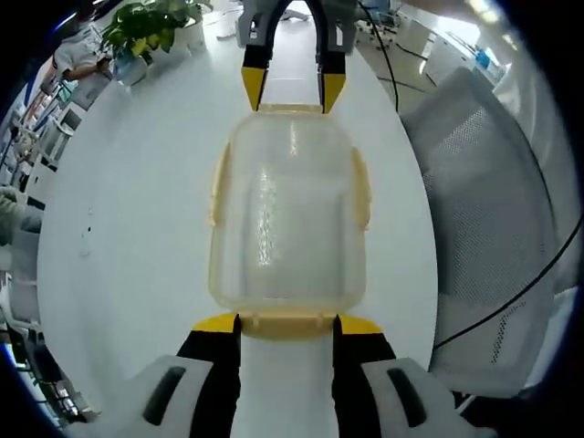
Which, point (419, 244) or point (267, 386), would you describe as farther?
point (419, 244)

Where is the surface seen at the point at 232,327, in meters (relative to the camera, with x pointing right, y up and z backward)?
(-0.031, -0.054, -0.090)

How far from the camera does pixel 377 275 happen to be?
20.2 cm

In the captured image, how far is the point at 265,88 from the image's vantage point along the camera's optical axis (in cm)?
28.8

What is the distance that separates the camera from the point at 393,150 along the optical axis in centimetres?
24.4

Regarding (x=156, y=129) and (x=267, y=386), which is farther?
(x=156, y=129)

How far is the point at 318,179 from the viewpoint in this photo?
20.1 cm

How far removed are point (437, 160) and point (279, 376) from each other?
0.377m

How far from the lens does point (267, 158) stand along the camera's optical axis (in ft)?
0.674

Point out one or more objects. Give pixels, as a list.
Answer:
- leafy green potted plant (151, 27)
- grey mesh office chair (493, 228)
- black cable (511, 301)

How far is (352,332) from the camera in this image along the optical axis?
0.275 feet

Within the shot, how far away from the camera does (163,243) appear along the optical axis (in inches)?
8.71

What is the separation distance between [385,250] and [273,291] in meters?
0.138

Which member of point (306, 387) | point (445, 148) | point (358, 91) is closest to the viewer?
point (306, 387)

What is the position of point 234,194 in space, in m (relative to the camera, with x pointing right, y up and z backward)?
(-0.059, 0.032, -0.196)

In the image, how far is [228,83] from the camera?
0.301 m

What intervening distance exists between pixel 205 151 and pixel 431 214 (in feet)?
1.118

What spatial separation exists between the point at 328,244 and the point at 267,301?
0.256 ft
